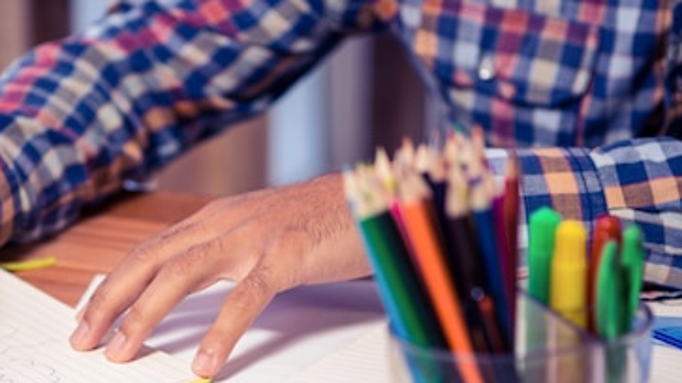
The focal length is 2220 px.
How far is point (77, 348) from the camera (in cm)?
104.5
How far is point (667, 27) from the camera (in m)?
1.290
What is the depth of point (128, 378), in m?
1.014
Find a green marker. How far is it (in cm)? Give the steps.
Pixel: (632, 273)
Opposite edges: (628, 331), (634, 224)
Apparent size = sqrt((634 - 628)^2 + (331 - 224)^2) = 107 px
Actual size ≈ 3.8 cm
Distance from the camera = focal length * actual size / apparent size = 2220 * 3.8 / 107 = 78.8 cm
